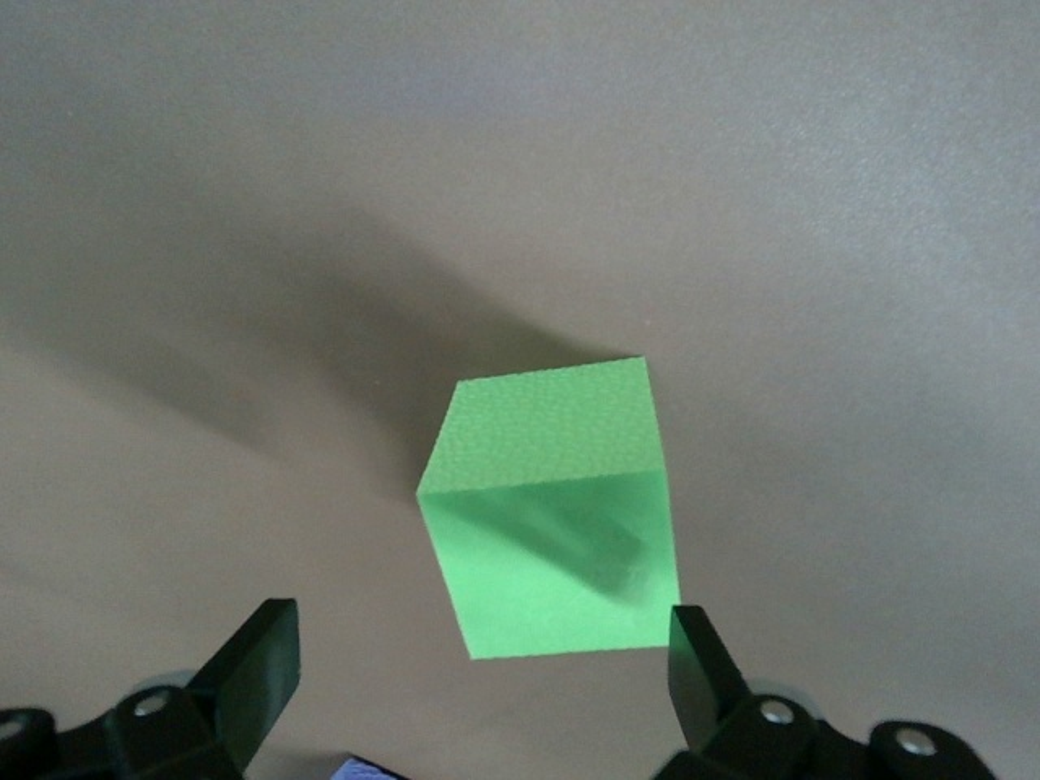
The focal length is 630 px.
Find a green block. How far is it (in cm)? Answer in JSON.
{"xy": [543, 488], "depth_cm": 13.9}
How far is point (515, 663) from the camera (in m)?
0.26
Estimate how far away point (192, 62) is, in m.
0.16
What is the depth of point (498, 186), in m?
0.17
